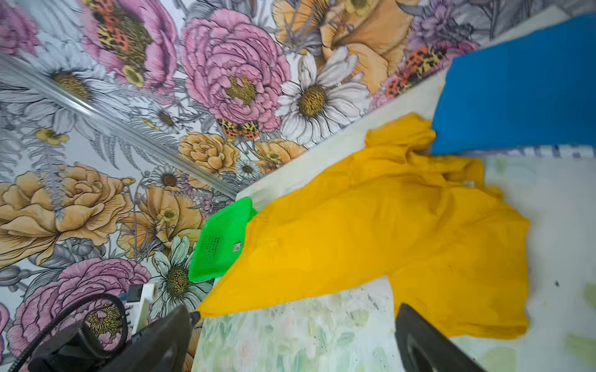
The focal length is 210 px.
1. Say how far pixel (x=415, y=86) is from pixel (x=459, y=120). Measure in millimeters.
The distance is about 249 mm.
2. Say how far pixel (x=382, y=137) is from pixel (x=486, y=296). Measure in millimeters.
The distance is about 368 mm.
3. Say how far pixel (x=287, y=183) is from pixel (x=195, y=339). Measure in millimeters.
The distance is about 661 mm.
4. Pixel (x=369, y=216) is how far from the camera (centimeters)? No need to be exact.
Roughly 38 cm.
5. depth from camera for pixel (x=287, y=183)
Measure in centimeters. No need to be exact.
Roughly 79 cm from the viewpoint.
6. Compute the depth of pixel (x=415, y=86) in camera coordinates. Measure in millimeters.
It's about 585 mm away.
